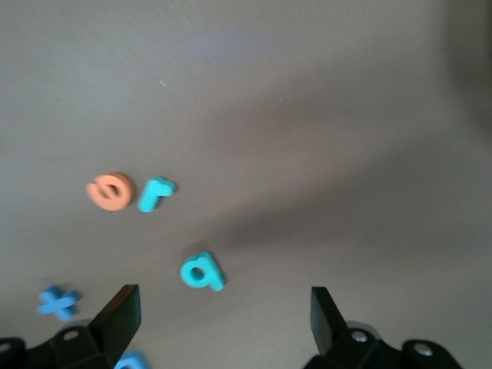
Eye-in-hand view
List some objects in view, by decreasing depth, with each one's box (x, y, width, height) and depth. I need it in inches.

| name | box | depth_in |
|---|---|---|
| blue plus sign | [38, 286, 42, 35] | 9.1 |
| blue plastic letter | [181, 252, 44, 39] | 8.9 |
| blue plastic letter | [138, 176, 37, 37] | 7.8 |

